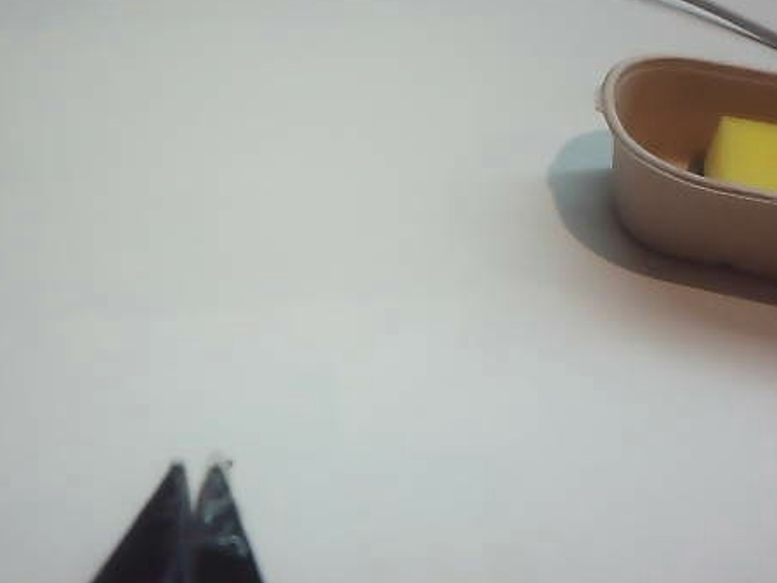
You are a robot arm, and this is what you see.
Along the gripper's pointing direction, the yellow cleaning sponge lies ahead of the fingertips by 22.9 cm.
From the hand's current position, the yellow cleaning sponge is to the right.
